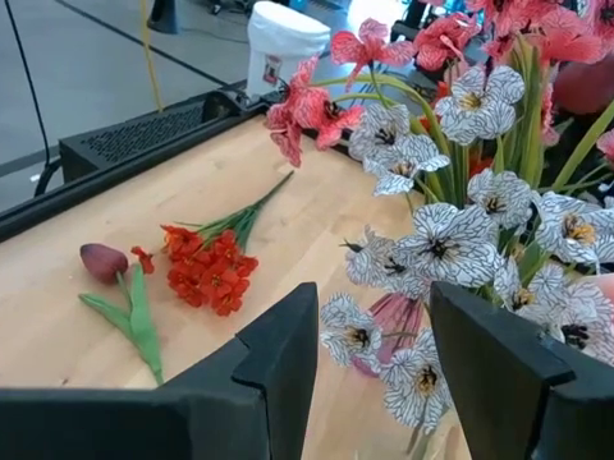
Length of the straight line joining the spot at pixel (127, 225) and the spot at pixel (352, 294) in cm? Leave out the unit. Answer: 28.9
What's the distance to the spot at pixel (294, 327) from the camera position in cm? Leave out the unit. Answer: 7.7
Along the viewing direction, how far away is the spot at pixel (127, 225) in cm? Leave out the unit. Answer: 51.4
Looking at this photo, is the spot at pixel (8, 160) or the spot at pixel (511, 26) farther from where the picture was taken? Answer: spot at pixel (8, 160)
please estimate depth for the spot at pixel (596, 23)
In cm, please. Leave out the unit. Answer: 18.5
